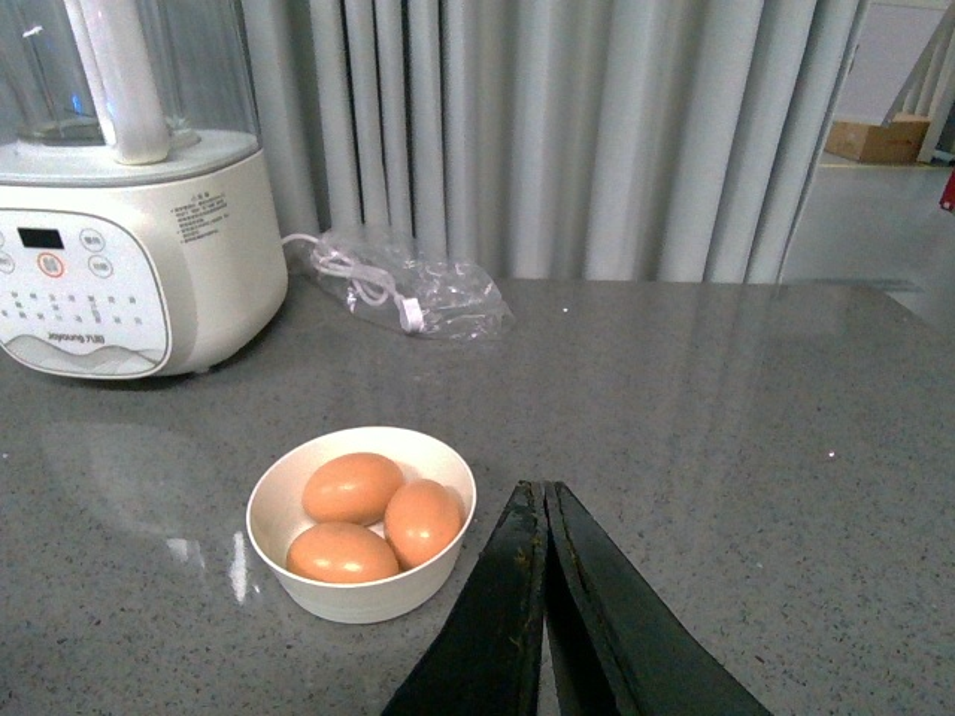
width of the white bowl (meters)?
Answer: 0.117
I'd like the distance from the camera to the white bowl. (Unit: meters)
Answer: 0.323
